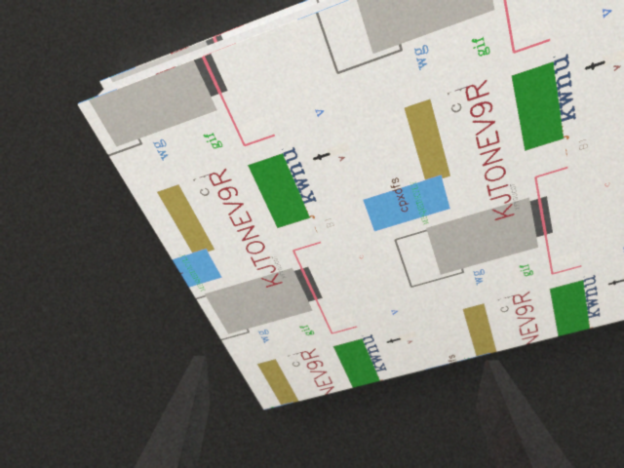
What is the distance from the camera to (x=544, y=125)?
15.5 cm

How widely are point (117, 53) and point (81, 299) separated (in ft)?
0.315

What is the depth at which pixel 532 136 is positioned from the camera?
156 mm

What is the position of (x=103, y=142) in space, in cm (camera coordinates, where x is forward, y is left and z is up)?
(15.8, 5.7, 2.5)

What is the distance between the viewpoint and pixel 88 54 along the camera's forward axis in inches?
6.47

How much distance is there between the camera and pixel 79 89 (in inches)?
6.69

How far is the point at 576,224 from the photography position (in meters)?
0.172

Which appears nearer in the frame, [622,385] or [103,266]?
[103,266]

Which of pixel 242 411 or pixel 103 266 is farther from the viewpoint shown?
pixel 242 411

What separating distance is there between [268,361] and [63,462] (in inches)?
5.26

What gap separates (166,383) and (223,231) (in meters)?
0.096

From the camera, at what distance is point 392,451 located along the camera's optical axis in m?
0.262

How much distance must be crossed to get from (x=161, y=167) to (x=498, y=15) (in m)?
0.097

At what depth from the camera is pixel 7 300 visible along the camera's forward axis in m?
0.214

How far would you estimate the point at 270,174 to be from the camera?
16.3cm

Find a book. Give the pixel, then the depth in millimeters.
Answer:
(384,181), 164 millimeters

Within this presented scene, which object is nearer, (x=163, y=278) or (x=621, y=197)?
(x=621, y=197)

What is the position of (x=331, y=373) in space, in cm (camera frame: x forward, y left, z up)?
(20.6, -0.7, -5.0)
